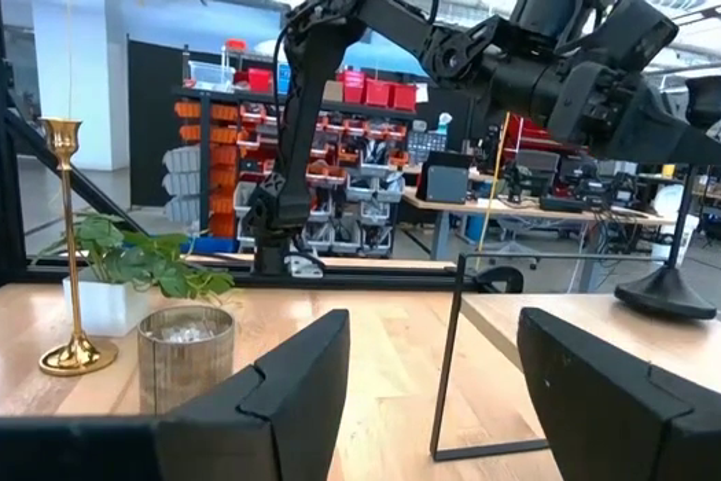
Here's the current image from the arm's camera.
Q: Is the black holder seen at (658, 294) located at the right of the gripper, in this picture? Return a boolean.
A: true
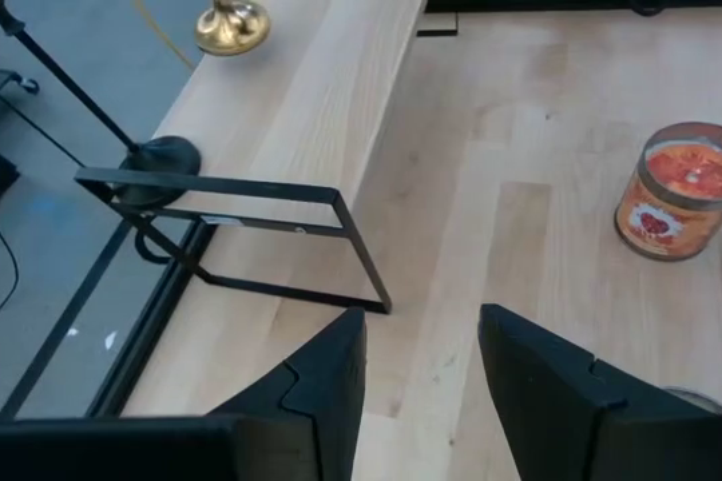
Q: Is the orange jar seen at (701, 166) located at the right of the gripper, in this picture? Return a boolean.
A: true
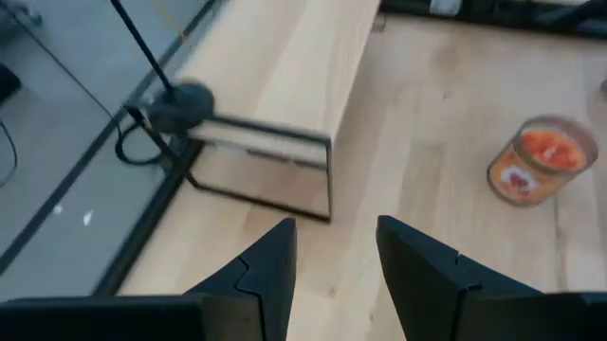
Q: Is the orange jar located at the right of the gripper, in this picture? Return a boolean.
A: true
